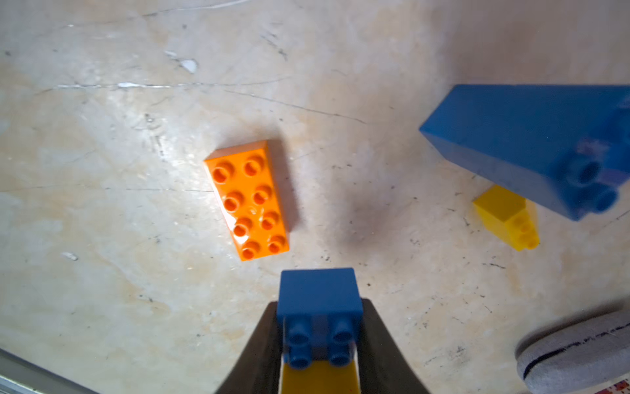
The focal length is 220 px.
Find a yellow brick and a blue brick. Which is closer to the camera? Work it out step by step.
Yellow brick: at (506, 212), depth ≈ 14.7 cm
Blue brick: at (320, 307), depth ≈ 8.1 cm
Comparison: 8.1 < 14.7
Closer to the camera: blue brick
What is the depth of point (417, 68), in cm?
12.8
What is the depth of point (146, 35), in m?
0.107
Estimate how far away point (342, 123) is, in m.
0.135
